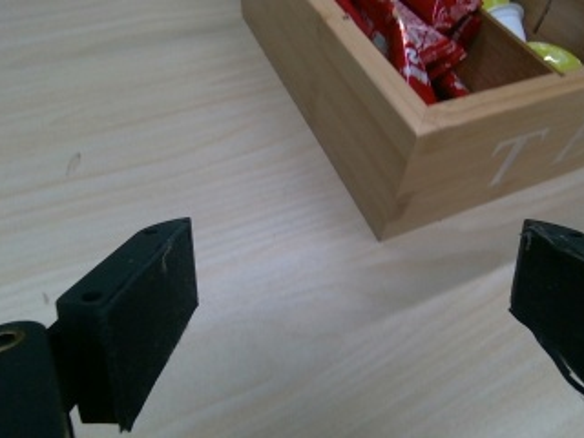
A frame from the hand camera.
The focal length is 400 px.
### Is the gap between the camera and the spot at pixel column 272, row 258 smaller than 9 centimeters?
Nope.

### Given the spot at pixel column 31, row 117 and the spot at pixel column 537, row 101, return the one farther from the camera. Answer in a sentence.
The spot at pixel column 31, row 117, it's more distant.

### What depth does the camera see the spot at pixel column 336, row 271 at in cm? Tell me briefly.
19.1 centimeters.

